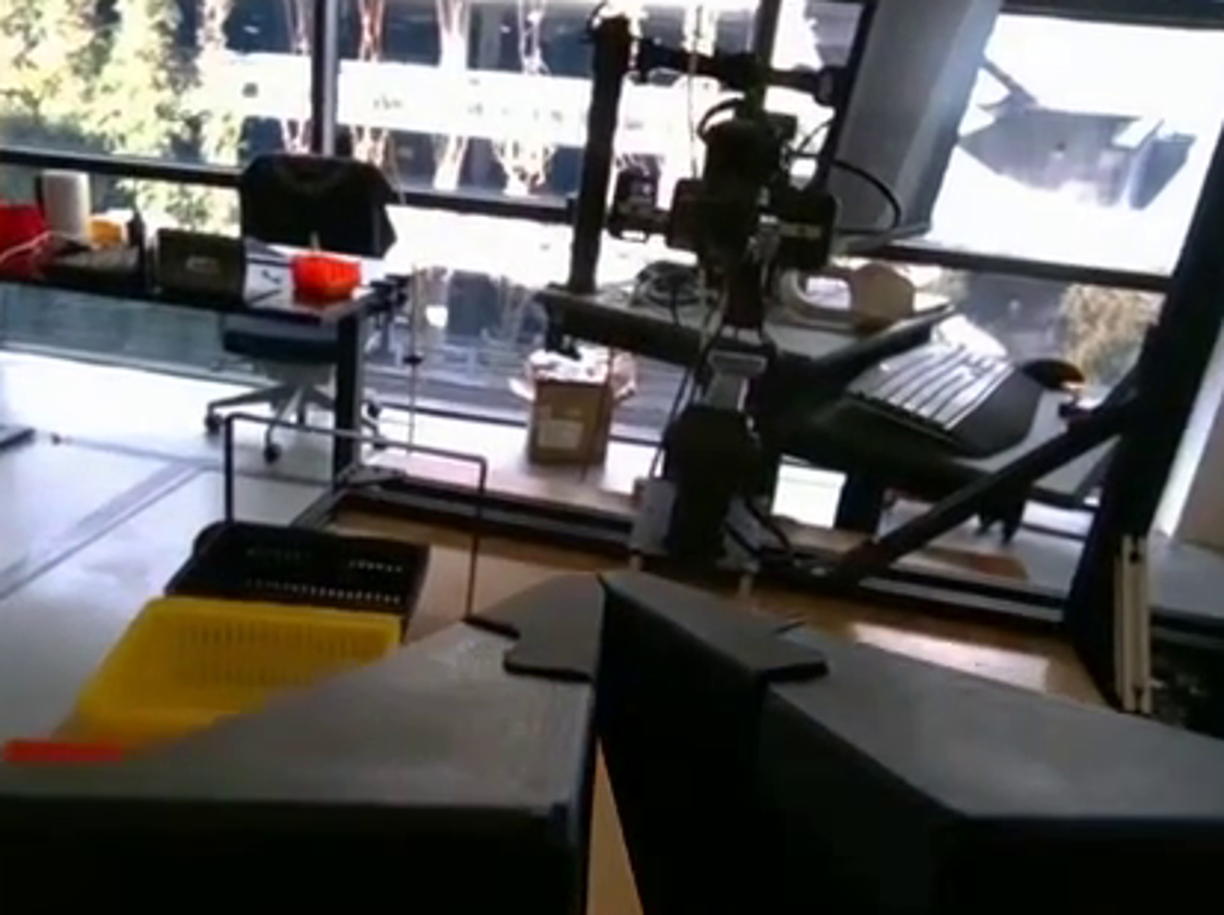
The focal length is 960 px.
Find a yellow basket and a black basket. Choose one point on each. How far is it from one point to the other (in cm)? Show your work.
Yellow basket: pixel (208, 652), depth ≈ 59.1 cm
Black basket: pixel (280, 564), depth ≈ 71.3 cm
Difference across the image ≈ 4.3 cm
Depth difference = 71.3 - 59.1 = 12.2 cm
Distance = √(difference across the image² + depth difference²) = √(4.3² + 12.2²) = 12.9 cm
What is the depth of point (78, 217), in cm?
272.2
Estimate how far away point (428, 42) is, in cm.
308.2
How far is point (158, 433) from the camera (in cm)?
355.0
